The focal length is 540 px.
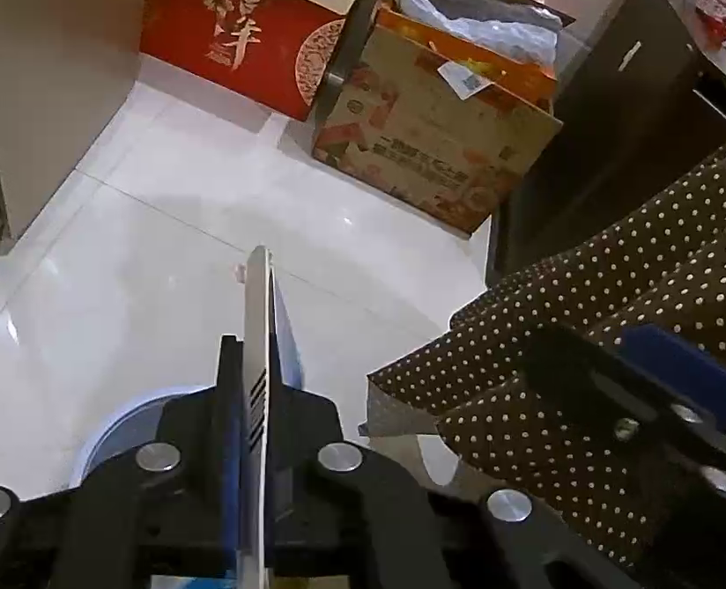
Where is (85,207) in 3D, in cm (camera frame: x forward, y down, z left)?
(82.4, -14.1, 46.7)

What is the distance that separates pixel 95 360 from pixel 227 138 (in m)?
0.526

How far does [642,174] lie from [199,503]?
90.1cm

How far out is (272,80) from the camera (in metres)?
1.054

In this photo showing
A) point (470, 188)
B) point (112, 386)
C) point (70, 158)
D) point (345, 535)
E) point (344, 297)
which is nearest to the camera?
point (345, 535)

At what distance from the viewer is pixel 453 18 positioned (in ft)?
2.882

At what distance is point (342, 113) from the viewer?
0.982m

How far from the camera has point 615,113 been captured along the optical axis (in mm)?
863

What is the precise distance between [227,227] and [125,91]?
34.4cm

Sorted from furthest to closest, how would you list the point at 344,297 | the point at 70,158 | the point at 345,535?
the point at 344,297 → the point at 70,158 → the point at 345,535

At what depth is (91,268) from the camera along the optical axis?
0.784 m

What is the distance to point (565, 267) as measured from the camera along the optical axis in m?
0.374

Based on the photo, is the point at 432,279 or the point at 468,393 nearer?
the point at 468,393

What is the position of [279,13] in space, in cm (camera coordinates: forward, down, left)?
(91.8, -52.8, 14.2)

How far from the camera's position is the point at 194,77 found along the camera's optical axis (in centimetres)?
106.9

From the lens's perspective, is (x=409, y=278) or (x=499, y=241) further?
(x=499, y=241)

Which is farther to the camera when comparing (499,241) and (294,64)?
(499,241)

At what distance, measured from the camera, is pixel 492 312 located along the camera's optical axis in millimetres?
414

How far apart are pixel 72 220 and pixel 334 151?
0.523 metres

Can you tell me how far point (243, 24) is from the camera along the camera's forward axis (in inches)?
37.29

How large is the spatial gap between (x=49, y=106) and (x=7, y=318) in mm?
326

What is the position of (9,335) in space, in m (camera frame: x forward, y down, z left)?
(0.677, 0.078, 0.512)

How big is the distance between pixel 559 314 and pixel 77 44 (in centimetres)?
70.4
